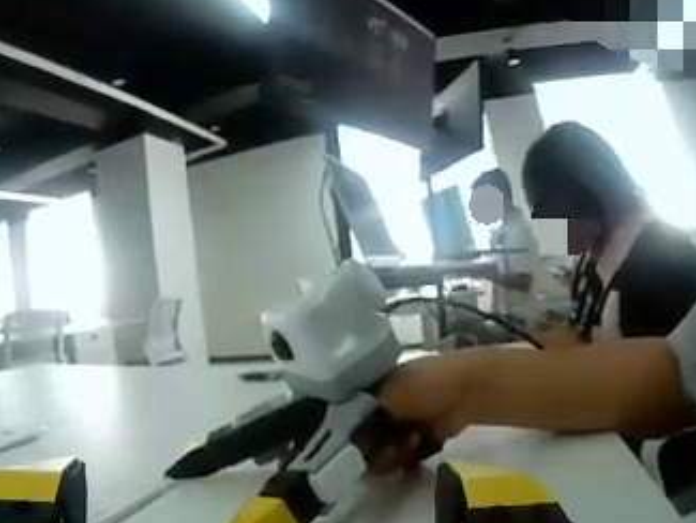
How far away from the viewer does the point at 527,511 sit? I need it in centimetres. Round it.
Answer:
around 8 centimetres
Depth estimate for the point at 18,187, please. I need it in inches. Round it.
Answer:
around 173 inches
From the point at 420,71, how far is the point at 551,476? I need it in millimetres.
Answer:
around 1165 millimetres
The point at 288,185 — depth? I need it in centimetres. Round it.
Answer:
around 482 centimetres
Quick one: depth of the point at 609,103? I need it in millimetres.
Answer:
around 3986 millimetres
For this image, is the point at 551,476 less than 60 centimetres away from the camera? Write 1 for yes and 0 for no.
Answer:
1
